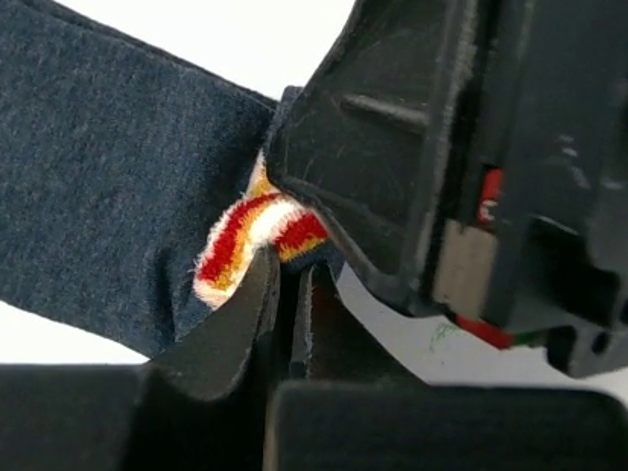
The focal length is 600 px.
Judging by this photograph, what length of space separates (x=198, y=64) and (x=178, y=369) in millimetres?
113

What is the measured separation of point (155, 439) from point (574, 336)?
4.4 centimetres

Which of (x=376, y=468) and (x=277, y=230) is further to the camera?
(x=277, y=230)

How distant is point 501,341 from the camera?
6.6 cm

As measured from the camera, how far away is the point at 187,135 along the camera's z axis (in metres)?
0.165

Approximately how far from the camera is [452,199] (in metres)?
0.069

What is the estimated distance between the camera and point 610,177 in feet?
0.154

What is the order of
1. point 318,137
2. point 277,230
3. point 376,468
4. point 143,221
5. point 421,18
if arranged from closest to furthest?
1. point 376,468
2. point 421,18
3. point 318,137
4. point 277,230
5. point 143,221

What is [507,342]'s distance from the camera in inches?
2.58

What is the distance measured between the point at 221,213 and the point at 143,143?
3.0cm

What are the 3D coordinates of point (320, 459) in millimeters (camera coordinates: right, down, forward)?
(0, 12, 32)

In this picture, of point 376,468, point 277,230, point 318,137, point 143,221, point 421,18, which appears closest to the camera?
point 376,468

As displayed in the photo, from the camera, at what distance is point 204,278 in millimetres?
154

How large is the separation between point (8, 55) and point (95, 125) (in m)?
0.033

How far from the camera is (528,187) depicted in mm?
53

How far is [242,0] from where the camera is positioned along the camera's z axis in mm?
166

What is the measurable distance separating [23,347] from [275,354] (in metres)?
0.118

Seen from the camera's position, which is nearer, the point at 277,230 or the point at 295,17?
the point at 277,230

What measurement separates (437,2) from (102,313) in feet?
0.410

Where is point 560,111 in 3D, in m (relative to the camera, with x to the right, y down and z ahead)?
(0.021, -0.011, 0.050)

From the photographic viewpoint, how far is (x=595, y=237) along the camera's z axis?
4.9cm

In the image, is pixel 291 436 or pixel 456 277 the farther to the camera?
pixel 456 277

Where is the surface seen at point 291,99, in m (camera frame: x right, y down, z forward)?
(-0.006, -0.038, 0.162)
